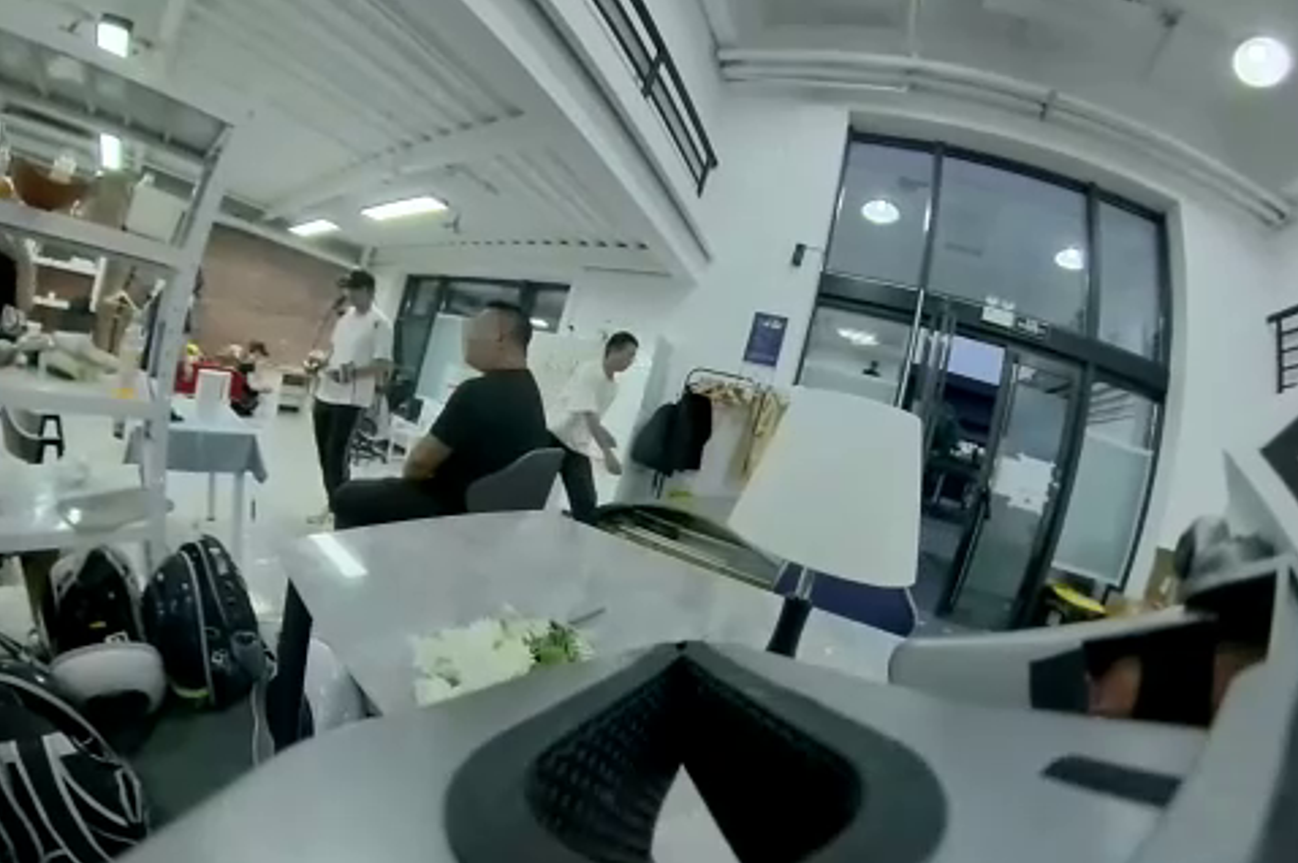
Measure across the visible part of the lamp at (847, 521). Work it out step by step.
Physical size ≈ 19.0 cm
Opposite edges: (732, 517), (919, 525)
Apparent size = √((919 − 732)² + (525 − 517)²) = 187 px
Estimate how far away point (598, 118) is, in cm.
184.9
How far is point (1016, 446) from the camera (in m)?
2.890
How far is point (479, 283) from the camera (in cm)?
471.4
